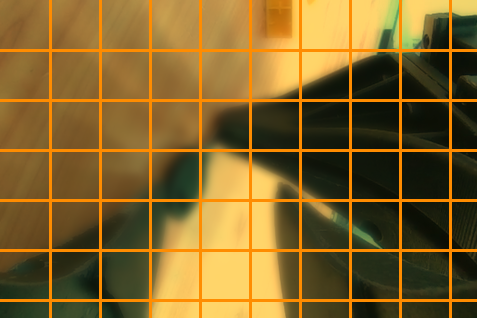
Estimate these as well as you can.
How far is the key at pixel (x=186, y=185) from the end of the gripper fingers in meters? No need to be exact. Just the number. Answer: 0.02
